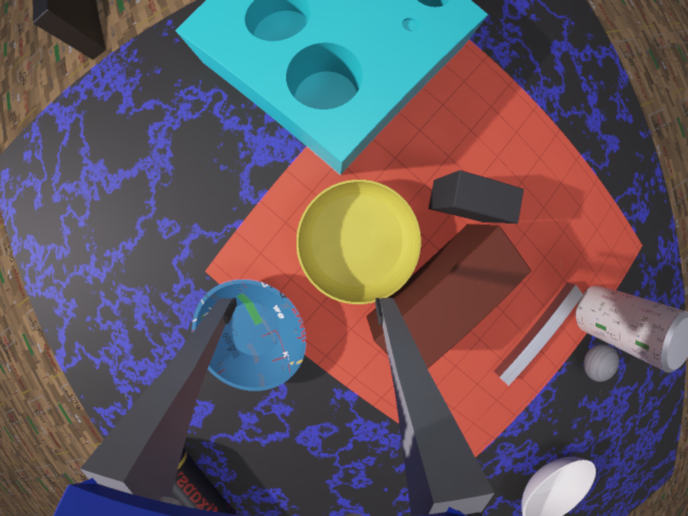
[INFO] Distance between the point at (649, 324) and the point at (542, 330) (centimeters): 11.2
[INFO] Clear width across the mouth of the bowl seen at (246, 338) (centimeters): 9.5
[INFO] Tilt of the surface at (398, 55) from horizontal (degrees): 0
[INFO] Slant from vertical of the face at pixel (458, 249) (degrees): 0
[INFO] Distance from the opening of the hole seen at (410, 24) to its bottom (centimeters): 0.3
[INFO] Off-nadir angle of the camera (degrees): 7
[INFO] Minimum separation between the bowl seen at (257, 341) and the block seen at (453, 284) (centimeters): 5.3
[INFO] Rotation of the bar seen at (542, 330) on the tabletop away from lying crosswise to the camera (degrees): 48
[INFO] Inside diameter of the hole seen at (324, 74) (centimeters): 5.4
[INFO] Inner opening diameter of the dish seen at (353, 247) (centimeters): 9.6
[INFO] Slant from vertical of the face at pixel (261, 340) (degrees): 90
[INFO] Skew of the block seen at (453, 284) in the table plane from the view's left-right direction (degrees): 42
